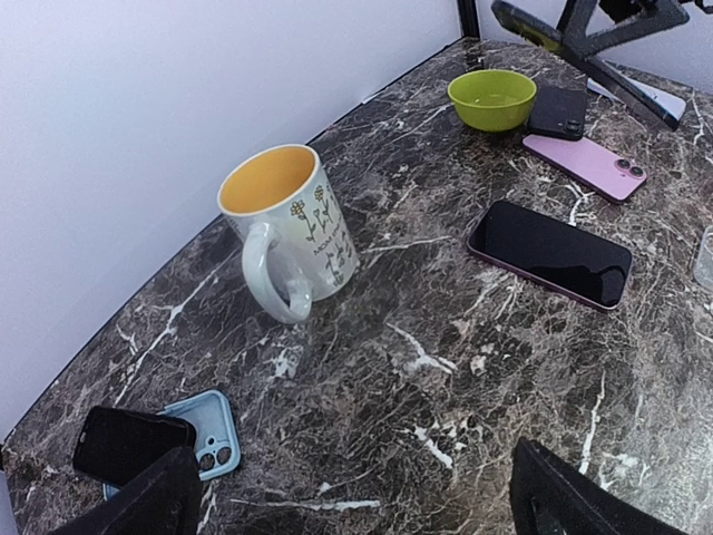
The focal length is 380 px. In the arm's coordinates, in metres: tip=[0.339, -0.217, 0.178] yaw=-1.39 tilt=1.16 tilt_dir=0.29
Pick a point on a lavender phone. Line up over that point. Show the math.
Lavender phone: at (570, 261)
Spot straight below the gripper: (420, 514)
Error right in the picture ≈ 0.154 m
Error up in the picture ≈ 0.173 m
Picture right, in the arm's axes = (cos(yaw), sin(yaw)) = (cos(-1.39), sin(-1.39)) = (0.180, -0.984)
Picture up, in the arm's axes = (-sin(yaw), cos(yaw)) = (0.984, 0.180)
Move = error right · picture right + error up · picture up = 0.154 · (0.180, -0.984) + 0.173 · (0.984, 0.180) = (0.198, -0.120) m
Goal = tip + move = (0.339, -0.217) + (0.198, -0.120) = (0.537, -0.337) m
Distance to move = √(0.198² + (-0.120)²) = 0.232 m
Lined up already (within 0.02 m)? 0.232 ≥ 0.02, so no
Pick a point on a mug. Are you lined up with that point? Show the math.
Mug: at (287, 275)
Spot straight below the gripper: (420, 514)
Error right in the picture ≈ -0.083 m
Error up in the picture ≈ 0.183 m
Picture right, in the arm's axes = (cos(yaw), sin(yaw)) = (cos(-1.39), sin(-1.39)) = (0.180, -0.984)
Picture up, in the arm's axes = (-sin(yaw), cos(yaw)) = (0.984, 0.180)
Move = error right · picture right + error up · picture up = -0.083 · (0.180, -0.984) + 0.183 · (0.984, 0.180) = (0.165, 0.115) m
Goal = tip + move = (0.339, -0.217) + (0.165, 0.115) = (0.504, -0.102) m
Distance to move = √(0.165² + 0.115²) = 0.201 m
Lined up (within 0.02 m)? 0.201 ≥ 0.02, so no
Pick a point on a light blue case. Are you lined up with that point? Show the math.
Light blue case: at (206, 409)
Spot straight below the gripper: (420, 514)
Error right in the picture ≈ -0.174 m
Error up in the picture ≈ 0.090 m
Picture right, in the arm's axes = (cos(yaw), sin(yaw)) = (cos(-1.39), sin(-1.39)) = (0.180, -0.984)
Picture up, in the arm's axes = (-sin(yaw), cos(yaw)) = (0.984, 0.180)
Move = error right · picture right + error up · picture up = -0.174 · (0.180, -0.984) + 0.090 · (0.984, 0.180) = (0.057, 0.187) m
Goal = tip + move = (0.339, -0.217) + (0.057, 0.187) = (0.396, -0.030) m
Distance to move = √(0.057² + 0.187²) = 0.195 m
Lined up (within 0.02 m)? 0.195 ≥ 0.02, so no
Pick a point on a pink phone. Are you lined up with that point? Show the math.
Pink phone: at (585, 161)
Spot straight below the gripper: (420, 514)
Error right in the picture ≈ 0.231 m
Error up in the picture ≈ 0.300 m
Picture right, in the arm's axes = (cos(yaw), sin(yaw)) = (cos(-1.39), sin(-1.39)) = (0.180, -0.984)
Picture up, in the arm's axes = (-sin(yaw), cos(yaw)) = (0.984, 0.180)
Move = error right · picture right + error up · picture up = 0.231 · (0.180, -0.984) + 0.300 · (0.984, 0.180) = (0.337, -0.173) m
Goal = tip + move = (0.339, -0.217) + (0.337, -0.173) = (0.676, -0.390) m
Distance to move = √(0.337² + (-0.173)²) = 0.379 m
Lined up (within 0.02 m)? 0.379 ≥ 0.02, so no
